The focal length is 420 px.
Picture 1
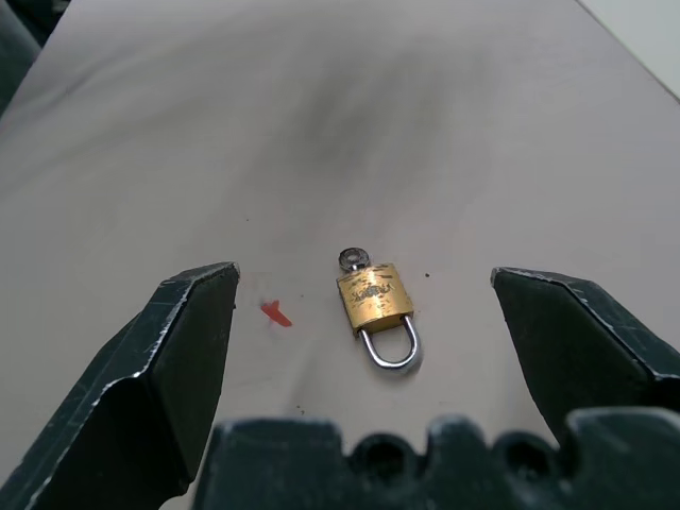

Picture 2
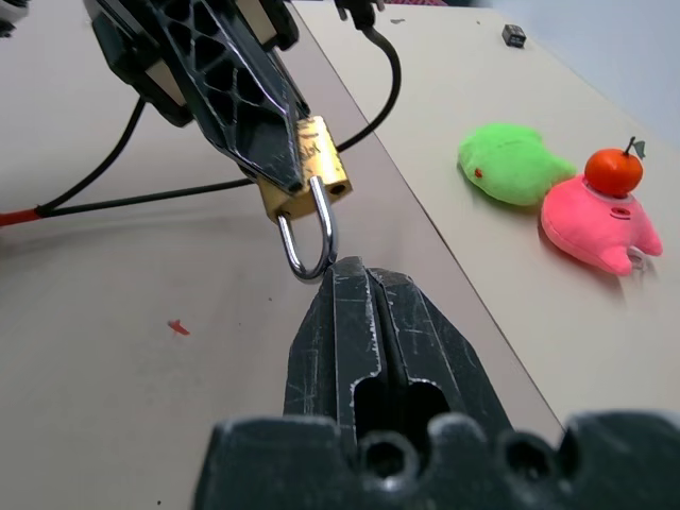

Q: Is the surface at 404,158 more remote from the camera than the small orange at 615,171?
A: Yes.
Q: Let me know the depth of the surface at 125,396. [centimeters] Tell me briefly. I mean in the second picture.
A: 22.7 centimetres, roughly.
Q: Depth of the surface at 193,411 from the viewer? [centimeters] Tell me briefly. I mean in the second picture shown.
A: Roughly 22.8 centimetres from the viewpoint.
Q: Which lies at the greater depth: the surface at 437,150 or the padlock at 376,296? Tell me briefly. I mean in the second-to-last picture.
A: The surface at 437,150 sits farther back.
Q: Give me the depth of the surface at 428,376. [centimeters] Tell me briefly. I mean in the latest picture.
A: The camera is 6.2 centimetres from the surface at 428,376.
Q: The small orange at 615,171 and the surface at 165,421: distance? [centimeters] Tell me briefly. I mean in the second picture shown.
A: It's about 36.7 centimetres.
